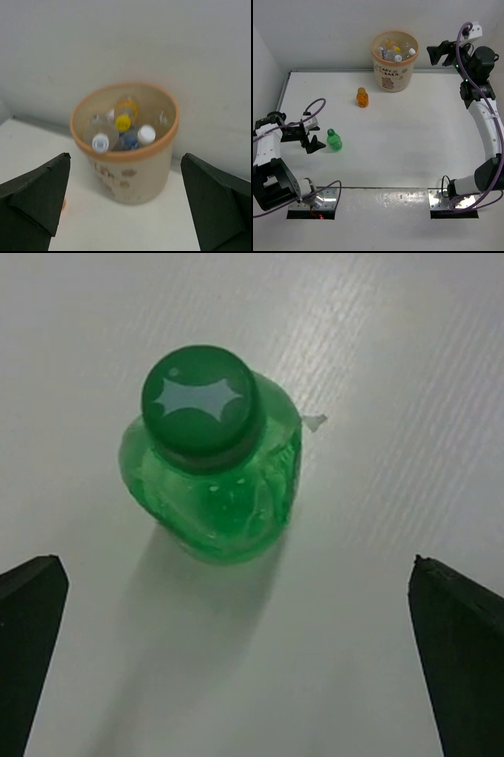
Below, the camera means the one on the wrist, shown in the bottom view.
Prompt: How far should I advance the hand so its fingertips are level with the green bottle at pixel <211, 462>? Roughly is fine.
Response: 0.02 m

